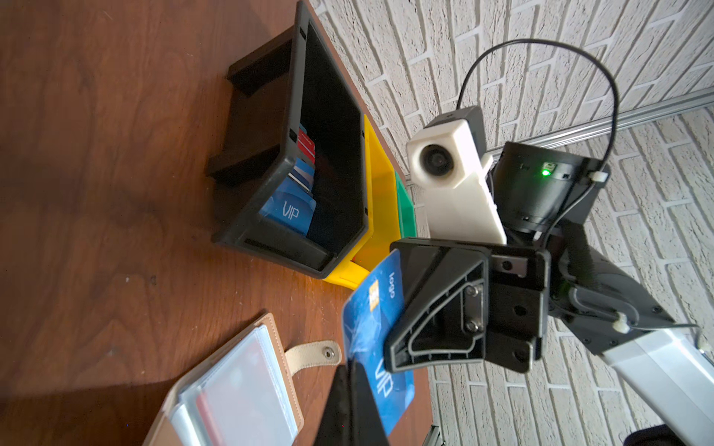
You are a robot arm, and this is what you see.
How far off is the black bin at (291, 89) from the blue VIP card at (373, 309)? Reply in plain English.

The blue VIP card at (373, 309) and the black bin at (291, 89) are 14.0 cm apart.

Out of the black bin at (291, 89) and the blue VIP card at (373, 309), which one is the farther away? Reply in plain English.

Between the black bin at (291, 89) and the blue VIP card at (373, 309), the more distant from the lens is the black bin.

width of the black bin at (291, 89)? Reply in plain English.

The black bin at (291, 89) is approximately 13.8 cm in width.

